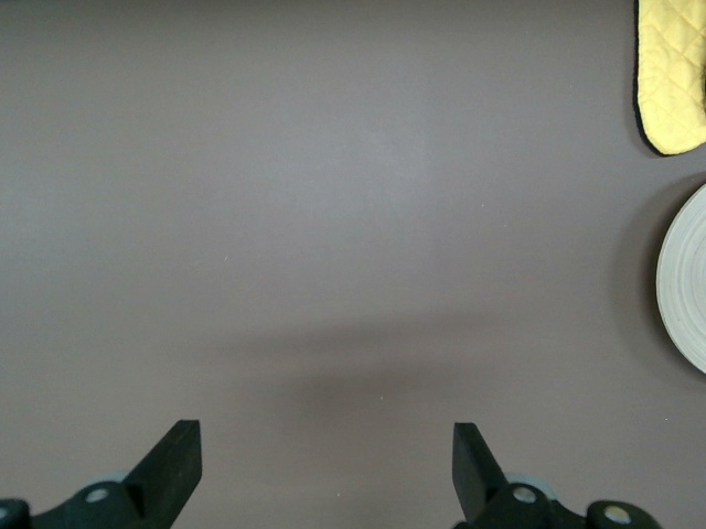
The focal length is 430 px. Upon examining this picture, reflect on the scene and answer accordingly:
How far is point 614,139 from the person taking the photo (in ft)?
1.782

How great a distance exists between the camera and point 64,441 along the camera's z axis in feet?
1.900

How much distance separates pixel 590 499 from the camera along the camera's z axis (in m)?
0.583

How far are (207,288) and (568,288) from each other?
47.4 centimetres

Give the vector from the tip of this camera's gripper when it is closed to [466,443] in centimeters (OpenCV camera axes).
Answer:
(4.5, -0.8, -3.1)

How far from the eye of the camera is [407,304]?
56.1 cm

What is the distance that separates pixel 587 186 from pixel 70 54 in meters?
0.682

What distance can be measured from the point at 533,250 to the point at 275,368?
0.373 metres

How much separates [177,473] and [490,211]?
49.8 cm

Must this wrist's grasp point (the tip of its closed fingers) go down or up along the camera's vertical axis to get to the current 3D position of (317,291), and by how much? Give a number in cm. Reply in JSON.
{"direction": "up", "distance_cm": 3.3}

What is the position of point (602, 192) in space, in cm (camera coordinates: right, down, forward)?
(31.9, -10.0, 54.9)

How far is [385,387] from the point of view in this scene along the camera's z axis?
571 millimetres

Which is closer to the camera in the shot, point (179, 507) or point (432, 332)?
point (179, 507)

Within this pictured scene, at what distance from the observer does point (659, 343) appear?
565 millimetres

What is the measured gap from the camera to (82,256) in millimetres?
558

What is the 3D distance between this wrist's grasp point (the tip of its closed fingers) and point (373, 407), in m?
0.428

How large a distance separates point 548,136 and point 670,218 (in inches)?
7.61

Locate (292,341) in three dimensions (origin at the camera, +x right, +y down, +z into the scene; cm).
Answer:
(-8.4, 9.5, 56.6)

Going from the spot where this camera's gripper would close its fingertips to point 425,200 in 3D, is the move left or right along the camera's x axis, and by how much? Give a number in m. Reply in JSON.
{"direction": "right", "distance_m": 0.099}

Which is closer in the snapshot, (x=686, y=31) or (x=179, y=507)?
(x=179, y=507)

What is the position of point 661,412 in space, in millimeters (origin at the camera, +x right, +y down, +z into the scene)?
(412, 194, 573)

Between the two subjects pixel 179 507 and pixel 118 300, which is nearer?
pixel 179 507

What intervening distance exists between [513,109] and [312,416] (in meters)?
0.478

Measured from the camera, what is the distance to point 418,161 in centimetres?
54.6

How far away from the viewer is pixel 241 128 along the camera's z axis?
544 millimetres
